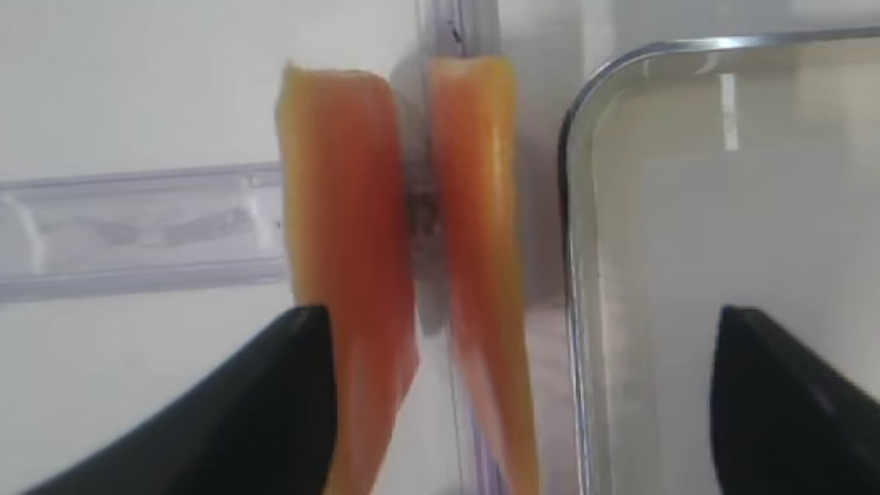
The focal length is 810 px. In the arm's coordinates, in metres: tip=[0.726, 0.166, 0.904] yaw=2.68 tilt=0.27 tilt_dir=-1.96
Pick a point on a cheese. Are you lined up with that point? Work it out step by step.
Cheese: at (404, 287)
Going straight down, the gripper lands at: (526, 295)
Offset right in the picture ≈ -0.032 m
Offset up in the picture ≈ -0.016 m
Picture right, in the arm's axes = (cos(yaw), sin(yaw)) = (cos(2.68), sin(2.68)) = (-0.895, 0.445)
Picture up, in the arm's axes = (-sin(yaw), cos(yaw)) = (-0.445, -0.895)
Move = offset right * picture right + offset up * picture up = -0.032 * (-0.895, 0.445) + (-0.016) * (-0.445, -0.895) = (0.036, 0.000) m
Target = tip + move = (0.726, 0.166) + (0.036, 0.000) = (0.762, 0.166) m
Length of the move = sqrt(0.036^2 + 0.000^2) = 0.036 m
Lined up (within 0.02 m)? 0.036 >= 0.02, so no
